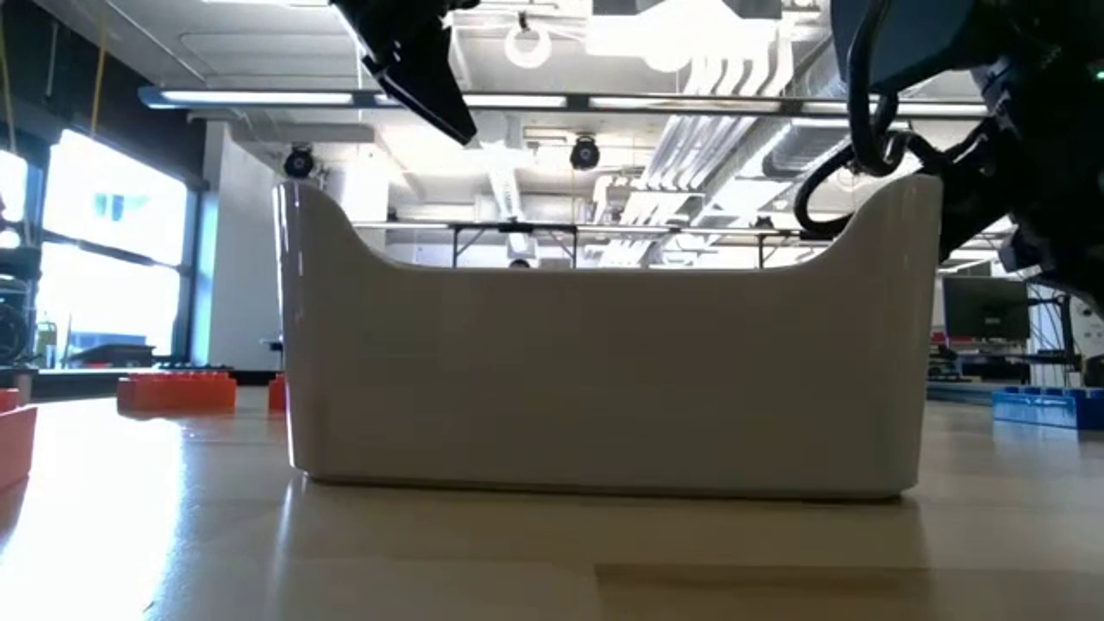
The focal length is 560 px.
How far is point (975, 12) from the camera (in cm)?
20.8
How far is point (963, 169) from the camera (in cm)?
23.6
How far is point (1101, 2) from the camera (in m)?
0.232
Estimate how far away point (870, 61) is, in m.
0.233
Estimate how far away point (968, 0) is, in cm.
20.3
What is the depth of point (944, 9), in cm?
20.6
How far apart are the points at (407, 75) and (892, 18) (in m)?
0.312
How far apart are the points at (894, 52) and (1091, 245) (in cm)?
15.1
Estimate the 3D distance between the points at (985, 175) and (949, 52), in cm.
6.0
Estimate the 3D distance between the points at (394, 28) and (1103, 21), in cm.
35.8
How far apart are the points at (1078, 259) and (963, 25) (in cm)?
14.8
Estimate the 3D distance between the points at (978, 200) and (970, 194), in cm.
0.4
